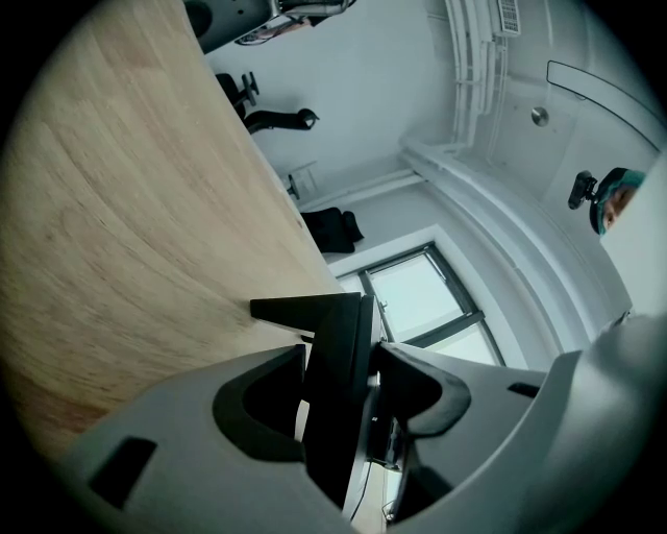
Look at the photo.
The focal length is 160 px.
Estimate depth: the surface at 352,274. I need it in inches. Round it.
69
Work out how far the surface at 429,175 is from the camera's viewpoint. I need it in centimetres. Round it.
146
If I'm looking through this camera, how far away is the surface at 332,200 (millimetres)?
1729
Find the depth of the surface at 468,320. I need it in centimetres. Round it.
111
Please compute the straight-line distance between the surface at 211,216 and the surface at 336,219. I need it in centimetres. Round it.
147
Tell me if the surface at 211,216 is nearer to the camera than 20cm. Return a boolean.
true
